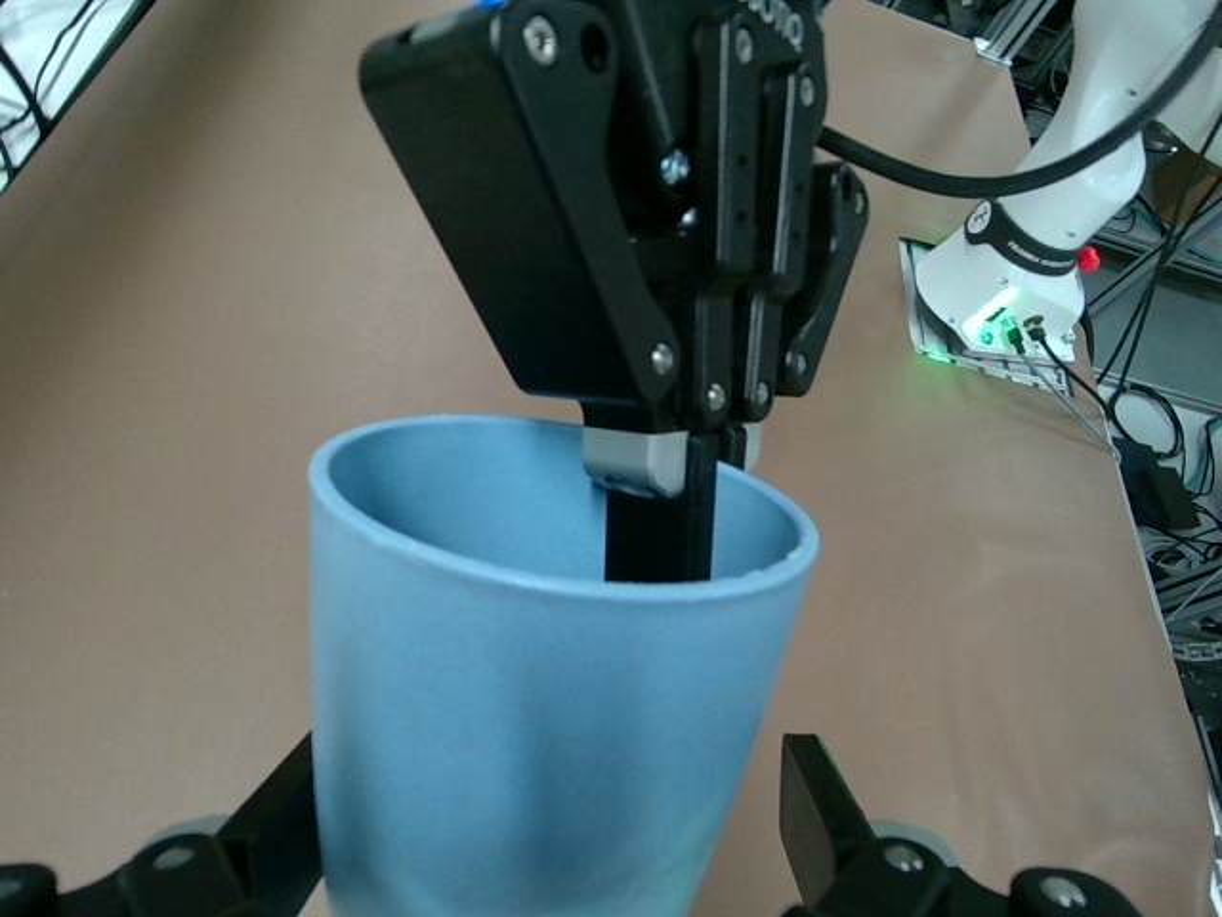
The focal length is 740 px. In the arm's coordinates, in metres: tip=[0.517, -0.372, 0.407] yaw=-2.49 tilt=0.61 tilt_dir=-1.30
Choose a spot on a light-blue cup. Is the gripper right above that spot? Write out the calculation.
Light-blue cup: at (537, 726)
Spot straight below the gripper: (570, 746)
Error right in the picture ≈ -0.016 m
Error up in the picture ≈ -0.005 m (measured parallel to the ground, though from here the point appears above the landing spot)
Picture right, in the arm's axes = (cos(yaw), sin(yaw)) = (cos(-2.49), sin(-2.49)) = (-0.795, -0.606)
Picture up, in the arm's axes = (-sin(yaw), cos(yaw)) = (0.606, -0.795)
Move = error right × picture right + error up × picture up = -0.016 × (-0.795, -0.606) + (-0.005) × (0.606, -0.795) = (0.010, 0.014) m
Goal = tip + move = (0.517, -0.372) + (0.010, 0.014) = (0.527, -0.358) m
Length of the move = √(0.010² + 0.014²) = 0.017 m
Lined up (within 0.02 m)? 0.017 < 0.02, so yes
